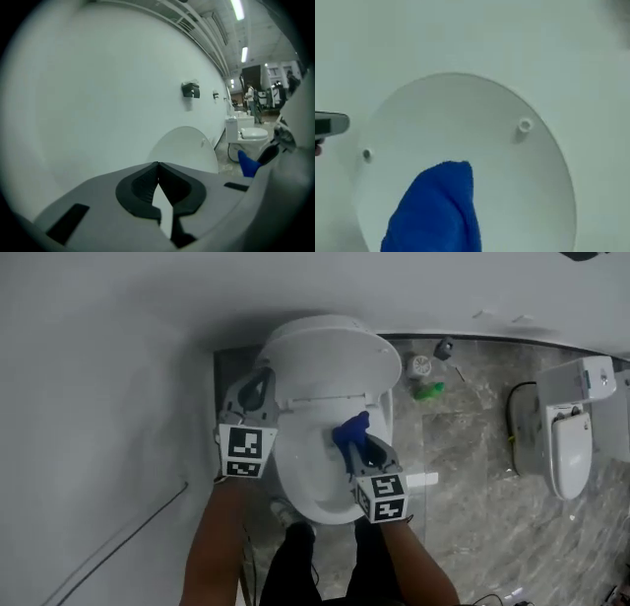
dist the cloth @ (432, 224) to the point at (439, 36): 20.4 inches
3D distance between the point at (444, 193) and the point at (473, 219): 1.0 inches
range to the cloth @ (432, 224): 3.7 inches
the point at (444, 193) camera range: 4.2 inches
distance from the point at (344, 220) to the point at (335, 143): 13.4 inches
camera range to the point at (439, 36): 19.8 inches
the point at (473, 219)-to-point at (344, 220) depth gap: 18.0 inches
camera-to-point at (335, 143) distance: 24.2 inches
